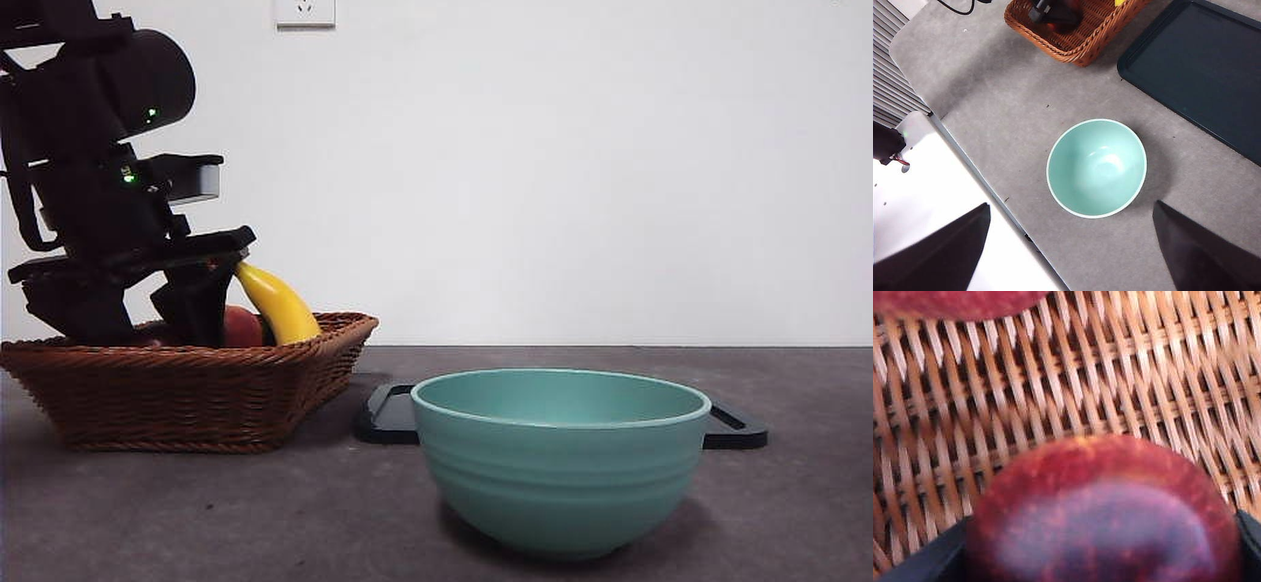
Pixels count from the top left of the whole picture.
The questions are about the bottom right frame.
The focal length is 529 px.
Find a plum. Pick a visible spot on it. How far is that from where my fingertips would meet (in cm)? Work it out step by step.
Where the fingertips would meet: pixel (1110, 529), depth ~ 12.3 cm
Plum: pixel (1103, 566), depth ~ 9.2 cm
Forward = object depth - fingertip depth = 9.2 - 12.3 = -3.1 cm
Right of the fingertips ~ -0.1 cm
Down from the fingertips ~ -0.1 cm
Straight-line distance = sqrt(forward**2 + right**2 + down**2) = sqrt((-3.1)**2 + (-0.1)**2 + (-0.1)**2) = 3.1 cm
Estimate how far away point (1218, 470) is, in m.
0.16
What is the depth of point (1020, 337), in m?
0.15
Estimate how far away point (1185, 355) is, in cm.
16.0
